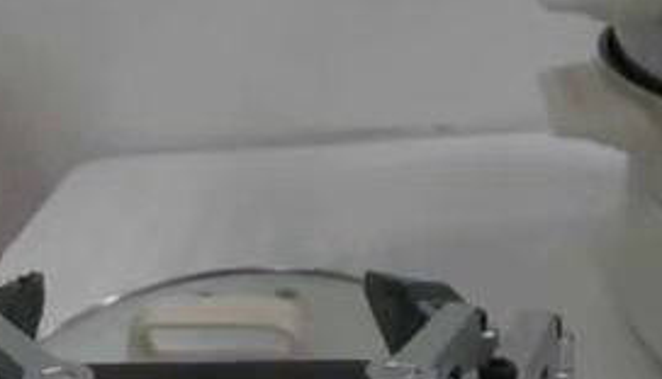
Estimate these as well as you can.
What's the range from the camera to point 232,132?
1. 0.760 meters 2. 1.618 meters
1
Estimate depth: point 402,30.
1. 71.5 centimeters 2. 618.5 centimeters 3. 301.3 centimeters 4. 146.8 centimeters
1
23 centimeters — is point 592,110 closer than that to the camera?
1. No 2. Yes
1
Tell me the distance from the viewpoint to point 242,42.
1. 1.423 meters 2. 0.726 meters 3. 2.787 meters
2
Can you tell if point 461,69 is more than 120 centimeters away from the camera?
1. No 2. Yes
1
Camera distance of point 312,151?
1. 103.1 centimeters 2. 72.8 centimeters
2
